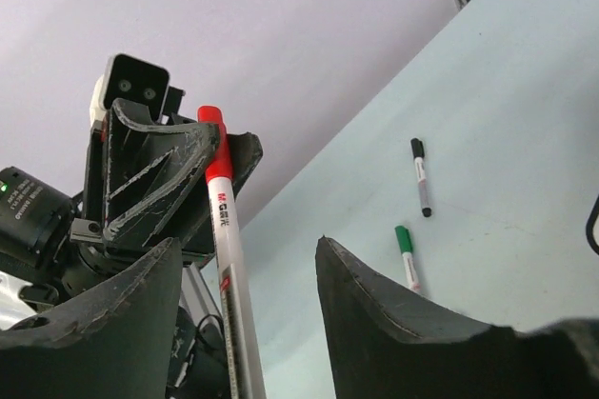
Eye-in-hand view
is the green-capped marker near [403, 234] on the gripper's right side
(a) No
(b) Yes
(b) Yes
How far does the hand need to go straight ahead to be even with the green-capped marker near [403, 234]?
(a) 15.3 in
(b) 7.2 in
(b) 7.2 in
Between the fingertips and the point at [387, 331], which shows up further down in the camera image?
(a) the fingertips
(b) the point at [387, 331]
(b) the point at [387, 331]
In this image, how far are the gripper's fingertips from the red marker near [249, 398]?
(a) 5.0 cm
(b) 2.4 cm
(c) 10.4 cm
(a) 5.0 cm
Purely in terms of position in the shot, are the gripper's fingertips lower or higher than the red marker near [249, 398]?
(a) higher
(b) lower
(a) higher
